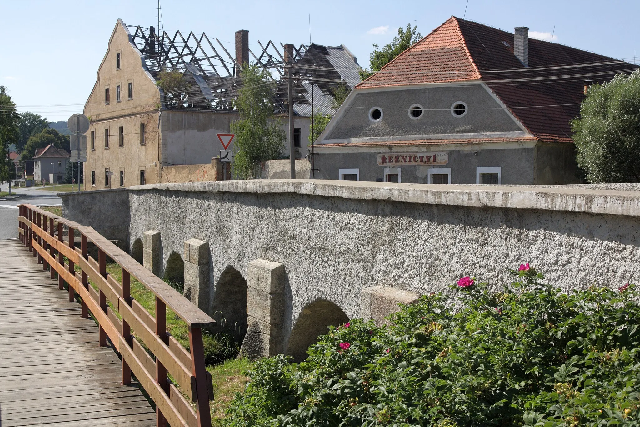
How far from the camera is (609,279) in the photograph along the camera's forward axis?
11.9 feet

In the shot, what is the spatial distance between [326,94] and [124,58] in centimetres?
1168

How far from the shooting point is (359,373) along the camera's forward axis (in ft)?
11.6

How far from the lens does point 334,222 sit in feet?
21.5

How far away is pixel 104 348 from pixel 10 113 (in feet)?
149

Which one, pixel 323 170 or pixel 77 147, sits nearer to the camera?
pixel 77 147

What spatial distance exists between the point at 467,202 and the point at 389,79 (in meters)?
16.8

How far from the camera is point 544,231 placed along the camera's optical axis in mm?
4035

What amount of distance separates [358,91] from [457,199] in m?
16.9

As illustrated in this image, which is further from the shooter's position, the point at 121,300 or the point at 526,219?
the point at 121,300

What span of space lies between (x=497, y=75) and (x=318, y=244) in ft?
48.1

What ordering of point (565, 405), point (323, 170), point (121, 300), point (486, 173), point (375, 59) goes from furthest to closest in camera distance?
1. point (375, 59)
2. point (323, 170)
3. point (486, 173)
4. point (121, 300)
5. point (565, 405)

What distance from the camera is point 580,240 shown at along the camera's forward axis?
380cm

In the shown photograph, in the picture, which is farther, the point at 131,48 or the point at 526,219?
the point at 131,48

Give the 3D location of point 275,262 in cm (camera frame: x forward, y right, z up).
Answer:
(803, -55, -60)

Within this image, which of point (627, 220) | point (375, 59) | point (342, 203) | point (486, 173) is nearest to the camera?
point (627, 220)

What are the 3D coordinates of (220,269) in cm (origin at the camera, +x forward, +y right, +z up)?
(1016, -155, -87)

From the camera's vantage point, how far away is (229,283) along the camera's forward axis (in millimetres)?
10531

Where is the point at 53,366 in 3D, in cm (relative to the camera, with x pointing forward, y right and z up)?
(546, -223, -128)

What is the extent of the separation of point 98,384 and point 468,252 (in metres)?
2.98

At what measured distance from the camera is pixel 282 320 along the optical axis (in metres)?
7.98

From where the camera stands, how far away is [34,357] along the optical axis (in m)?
5.70

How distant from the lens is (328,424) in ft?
10.6
